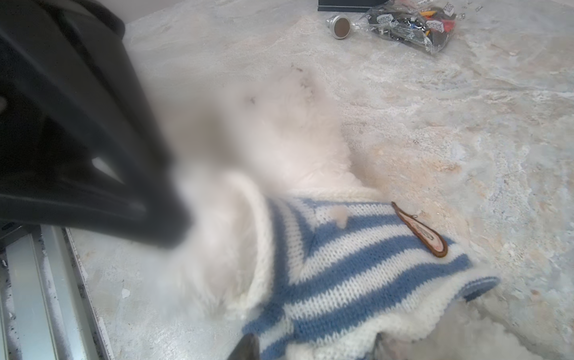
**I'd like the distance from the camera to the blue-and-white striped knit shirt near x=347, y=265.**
10.8 centimetres

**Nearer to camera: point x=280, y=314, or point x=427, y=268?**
Point x=280, y=314

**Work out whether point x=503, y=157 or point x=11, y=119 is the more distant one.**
Point x=503, y=157

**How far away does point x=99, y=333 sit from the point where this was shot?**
21.6 centimetres

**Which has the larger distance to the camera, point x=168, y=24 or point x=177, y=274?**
Point x=168, y=24

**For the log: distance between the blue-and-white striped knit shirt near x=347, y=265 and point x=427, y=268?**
4.5 centimetres

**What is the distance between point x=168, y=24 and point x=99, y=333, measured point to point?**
46.1 centimetres

